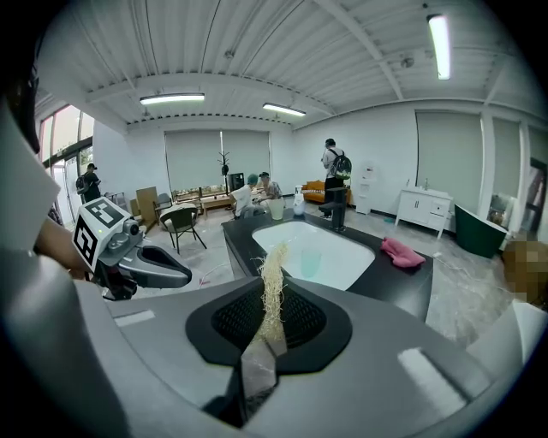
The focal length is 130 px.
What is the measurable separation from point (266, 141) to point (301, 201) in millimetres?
4433

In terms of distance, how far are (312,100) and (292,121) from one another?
5.903ft

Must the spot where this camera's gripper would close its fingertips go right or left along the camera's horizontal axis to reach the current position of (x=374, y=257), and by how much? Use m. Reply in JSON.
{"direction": "right", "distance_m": 0.326}

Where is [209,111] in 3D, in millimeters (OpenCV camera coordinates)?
(-1904, -2963, 2896)

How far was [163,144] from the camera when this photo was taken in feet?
9.178

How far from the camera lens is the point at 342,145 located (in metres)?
3.286

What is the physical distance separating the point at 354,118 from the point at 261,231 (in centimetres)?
411.6

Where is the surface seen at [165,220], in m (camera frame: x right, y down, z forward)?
(-1.415, 0.078, 1.371)

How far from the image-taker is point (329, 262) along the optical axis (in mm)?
368

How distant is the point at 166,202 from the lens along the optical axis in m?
2.958

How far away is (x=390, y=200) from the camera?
99.64 inches

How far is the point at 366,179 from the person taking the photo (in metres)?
2.791

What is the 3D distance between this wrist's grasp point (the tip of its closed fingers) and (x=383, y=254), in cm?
44.3

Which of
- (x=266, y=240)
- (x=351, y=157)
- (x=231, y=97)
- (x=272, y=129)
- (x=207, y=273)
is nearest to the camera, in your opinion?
(x=266, y=240)

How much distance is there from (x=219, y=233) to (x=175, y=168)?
2.788 m

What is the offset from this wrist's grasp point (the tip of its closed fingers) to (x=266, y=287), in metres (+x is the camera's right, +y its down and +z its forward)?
(0.000, 0.006, -0.011)

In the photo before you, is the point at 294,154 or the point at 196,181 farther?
the point at 294,154

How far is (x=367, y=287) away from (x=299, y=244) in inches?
10.89

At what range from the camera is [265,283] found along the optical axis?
3.78 inches

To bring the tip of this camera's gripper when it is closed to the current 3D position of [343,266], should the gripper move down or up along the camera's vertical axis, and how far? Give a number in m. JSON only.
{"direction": "down", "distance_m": 0.101}

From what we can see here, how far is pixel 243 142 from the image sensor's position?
3959mm

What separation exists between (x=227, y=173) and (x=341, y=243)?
417.5 cm

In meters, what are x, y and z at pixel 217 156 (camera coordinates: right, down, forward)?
(-1.819, -1.816, 3.695)

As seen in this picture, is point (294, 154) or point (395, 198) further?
point (294, 154)

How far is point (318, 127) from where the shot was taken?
3727 mm

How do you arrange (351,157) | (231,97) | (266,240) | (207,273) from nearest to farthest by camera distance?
(266,240)
(207,273)
(231,97)
(351,157)

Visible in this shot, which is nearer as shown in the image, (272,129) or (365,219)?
(365,219)
